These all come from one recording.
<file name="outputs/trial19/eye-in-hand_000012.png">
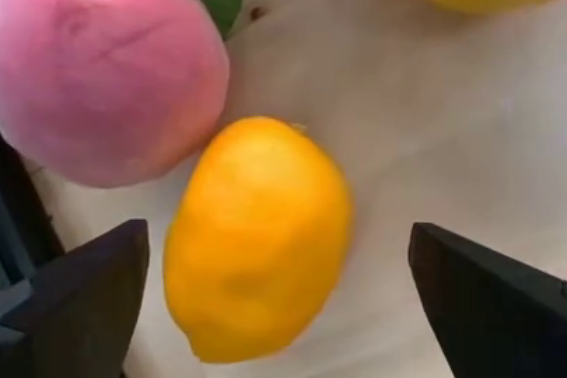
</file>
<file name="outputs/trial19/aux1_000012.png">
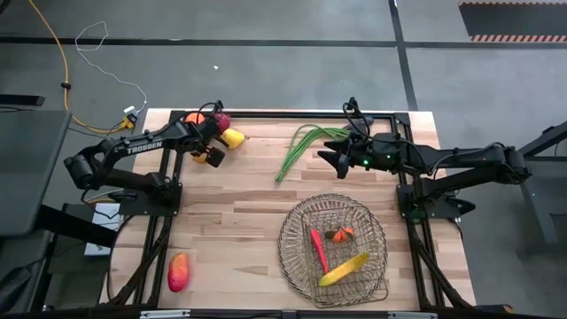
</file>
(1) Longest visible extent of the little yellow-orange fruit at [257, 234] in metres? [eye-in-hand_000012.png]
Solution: 0.079
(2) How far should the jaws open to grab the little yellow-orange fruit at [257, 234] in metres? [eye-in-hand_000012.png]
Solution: 0.055
